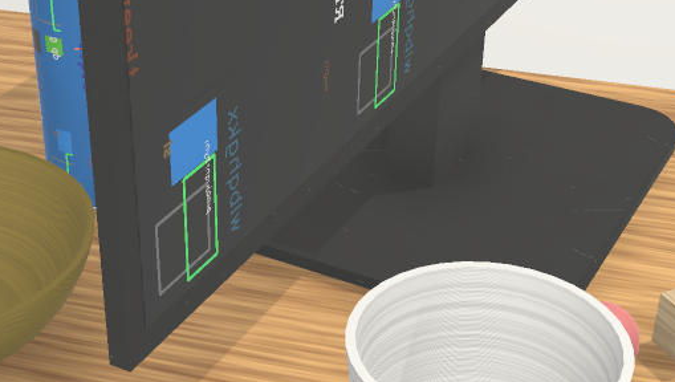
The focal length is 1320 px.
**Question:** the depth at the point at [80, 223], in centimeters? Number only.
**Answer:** 55.9

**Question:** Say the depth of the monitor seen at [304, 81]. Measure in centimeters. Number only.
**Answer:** 46.8

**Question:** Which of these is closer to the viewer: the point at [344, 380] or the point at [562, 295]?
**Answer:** point at [562, 295]

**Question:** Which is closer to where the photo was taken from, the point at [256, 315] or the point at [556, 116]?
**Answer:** point at [256, 315]

